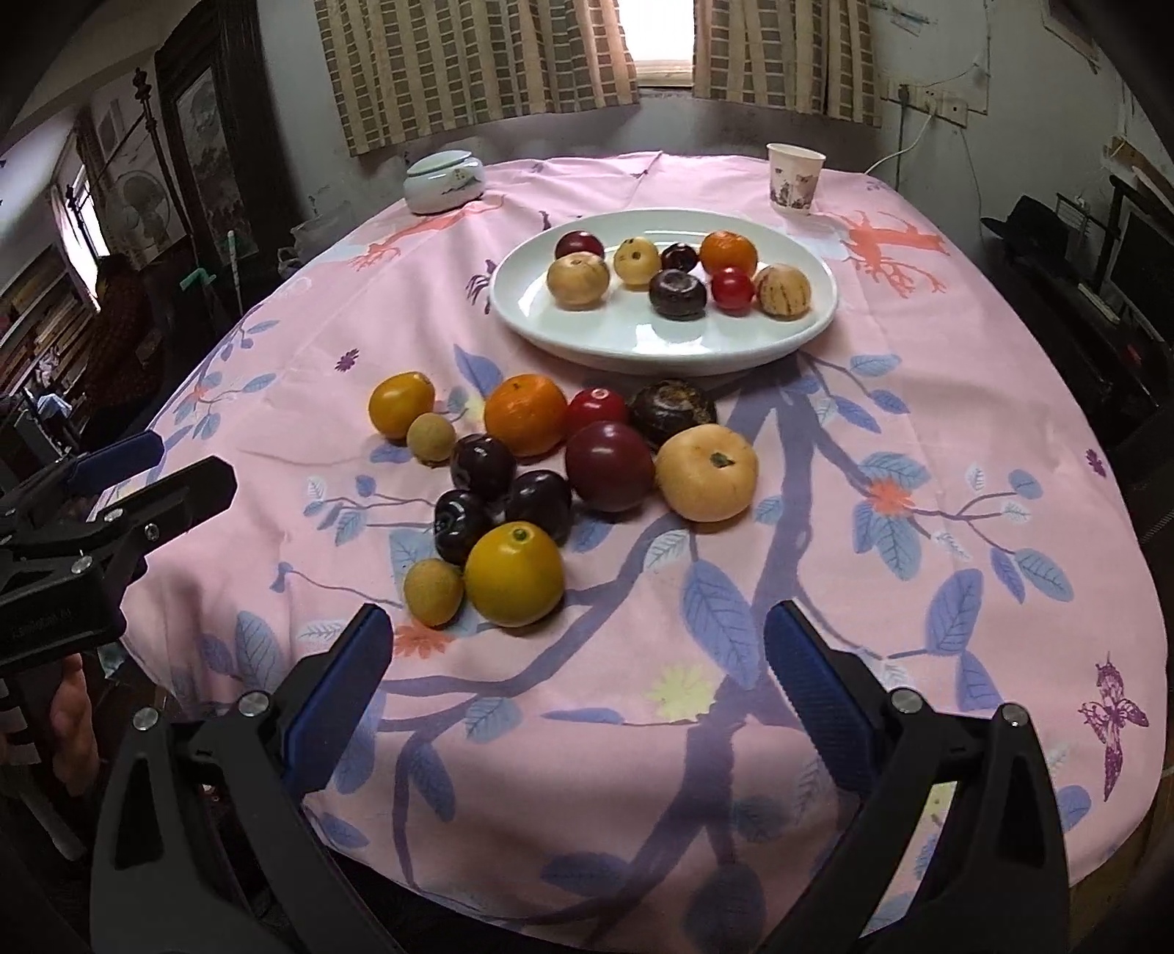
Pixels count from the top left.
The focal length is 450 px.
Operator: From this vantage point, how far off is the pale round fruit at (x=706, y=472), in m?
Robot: 0.182 meters
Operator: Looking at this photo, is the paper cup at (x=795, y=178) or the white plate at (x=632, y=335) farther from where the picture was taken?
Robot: the paper cup
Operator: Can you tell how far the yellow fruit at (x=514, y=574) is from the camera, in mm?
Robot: 158 millimeters
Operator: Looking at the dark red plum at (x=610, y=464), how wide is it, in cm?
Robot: 3.7 centimeters
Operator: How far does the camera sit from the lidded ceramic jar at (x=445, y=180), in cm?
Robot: 55.4 centimeters
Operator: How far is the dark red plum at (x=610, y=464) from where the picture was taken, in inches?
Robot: 7.4 inches
